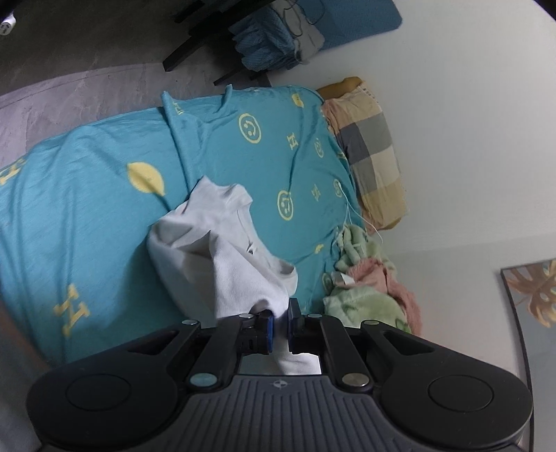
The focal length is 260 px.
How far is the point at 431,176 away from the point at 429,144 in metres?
0.18

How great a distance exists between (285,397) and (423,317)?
1.29 m

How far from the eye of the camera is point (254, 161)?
539mm

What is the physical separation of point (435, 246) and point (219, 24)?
1631 millimetres

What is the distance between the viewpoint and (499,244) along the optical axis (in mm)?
1175

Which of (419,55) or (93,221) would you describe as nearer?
(93,221)

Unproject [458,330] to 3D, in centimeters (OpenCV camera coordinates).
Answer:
(80.1, 39.8, 91.6)

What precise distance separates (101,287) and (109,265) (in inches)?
1.12

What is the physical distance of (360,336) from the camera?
9.1 centimetres

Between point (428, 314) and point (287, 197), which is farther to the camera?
point (428, 314)

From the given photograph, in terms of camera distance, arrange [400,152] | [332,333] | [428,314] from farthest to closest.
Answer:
[400,152] > [428,314] > [332,333]

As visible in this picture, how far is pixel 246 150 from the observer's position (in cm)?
51.9

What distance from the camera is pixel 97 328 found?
230 mm

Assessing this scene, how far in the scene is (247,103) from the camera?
0.56 meters

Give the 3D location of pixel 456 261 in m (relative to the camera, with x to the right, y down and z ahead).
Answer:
(1.034, 0.113, 1.275)

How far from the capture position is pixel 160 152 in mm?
340

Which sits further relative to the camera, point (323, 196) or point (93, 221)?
point (323, 196)

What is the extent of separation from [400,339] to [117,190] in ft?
1.08

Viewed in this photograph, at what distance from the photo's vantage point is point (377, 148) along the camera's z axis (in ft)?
3.58

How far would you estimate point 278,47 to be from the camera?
82.1 cm

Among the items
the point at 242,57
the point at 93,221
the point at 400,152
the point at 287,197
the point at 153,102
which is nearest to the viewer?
the point at 93,221

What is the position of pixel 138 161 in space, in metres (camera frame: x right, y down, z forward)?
(-0.196, -0.111, 0.306)

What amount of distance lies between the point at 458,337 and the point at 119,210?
1250mm
